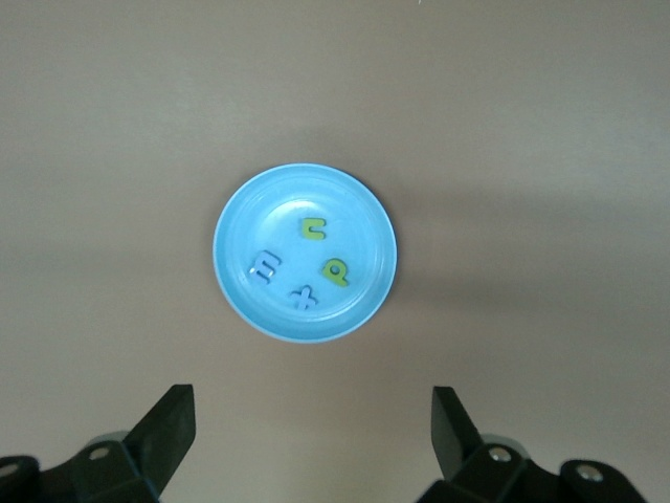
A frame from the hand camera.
Looking through the camera, the spot at pixel 506,216 is about 45.1 centimeters away.
Looking through the camera, the spot at pixel 428,374 is about 49.5 centimeters away.
Looking through the camera, the spot at pixel 389,58 is about 41.8 centimeters away.
Looking through the camera, the spot at pixel 604,190 is about 44.2 centimeters away.
Looking through the camera, the spot at pixel 486,451 is about 10.7 centimeters away.
Looking through the camera, the spot at pixel 148,176 is about 45.1 centimeters away.
Going straight from the spot at pixel 486,451 to the spot at pixel 148,176 covers 44.9 centimeters.
